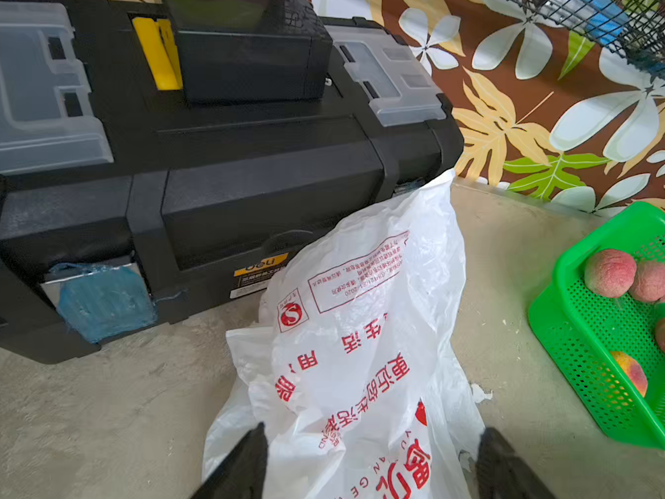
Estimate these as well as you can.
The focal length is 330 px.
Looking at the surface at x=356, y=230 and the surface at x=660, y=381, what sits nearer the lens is the surface at x=356, y=230.
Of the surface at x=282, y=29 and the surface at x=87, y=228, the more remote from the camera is the surface at x=282, y=29.
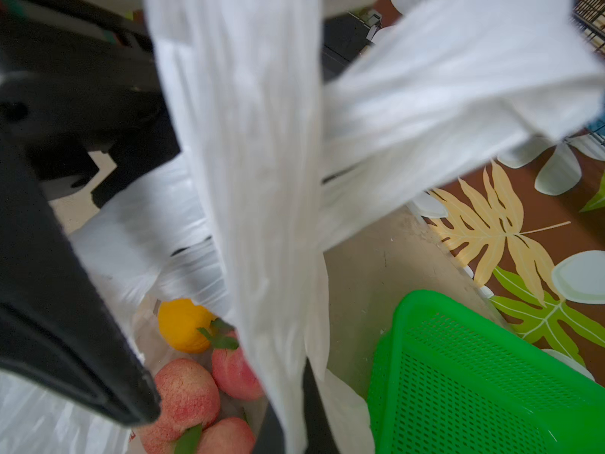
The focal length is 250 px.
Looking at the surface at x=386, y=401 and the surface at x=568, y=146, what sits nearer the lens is the surface at x=386, y=401.
